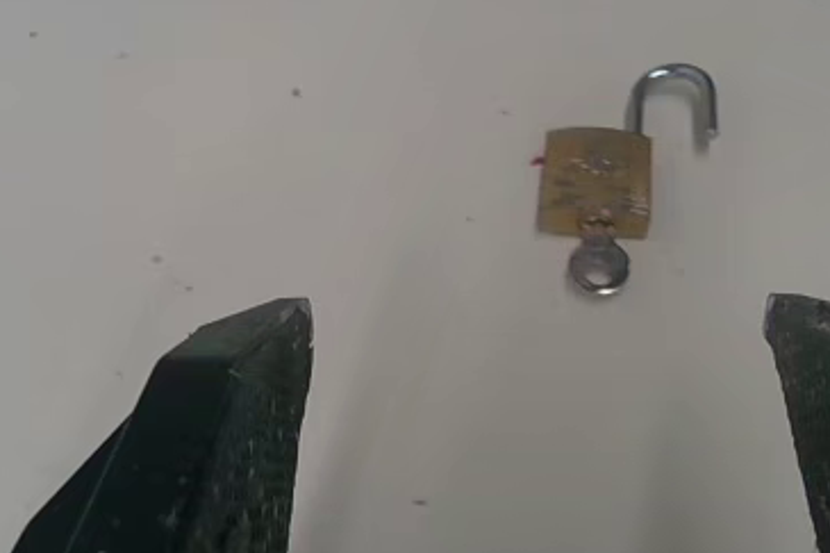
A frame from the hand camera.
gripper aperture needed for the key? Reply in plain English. To fit around the key, the fingers should spread 1.2 cm.
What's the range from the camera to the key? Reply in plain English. Relative to the camera, the key sits at a depth of 19.0 cm.
